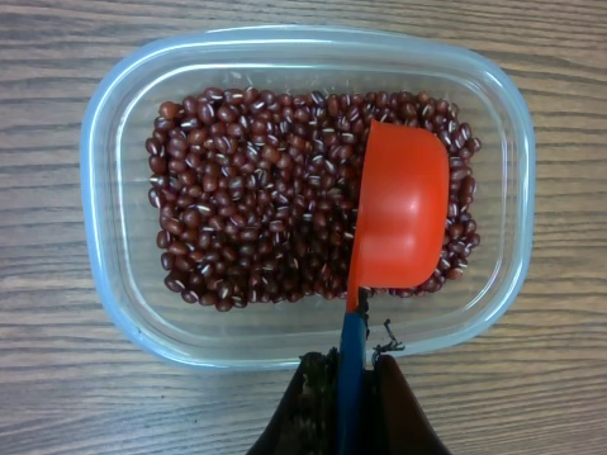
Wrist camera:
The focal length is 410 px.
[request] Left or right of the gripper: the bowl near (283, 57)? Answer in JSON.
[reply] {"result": "left"}
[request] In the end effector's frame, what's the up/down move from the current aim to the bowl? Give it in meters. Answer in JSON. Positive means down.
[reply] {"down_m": -0.065}
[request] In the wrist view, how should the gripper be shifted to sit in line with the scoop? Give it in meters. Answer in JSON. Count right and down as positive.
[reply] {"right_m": 0.014, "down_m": -0.028}
